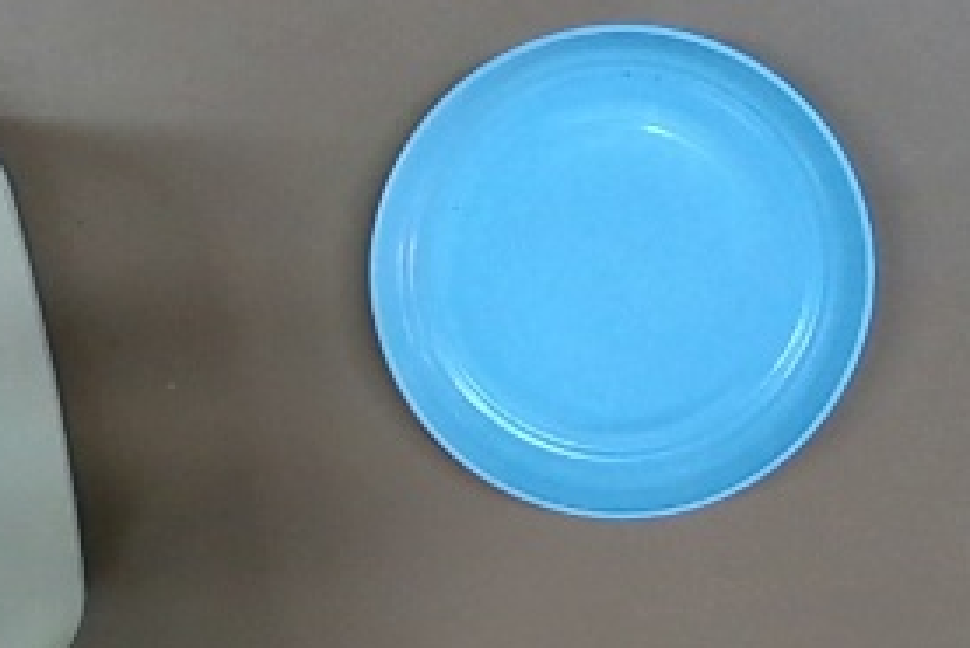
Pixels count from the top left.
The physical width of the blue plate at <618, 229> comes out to 198 mm.
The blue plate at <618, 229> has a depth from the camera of 551 mm.
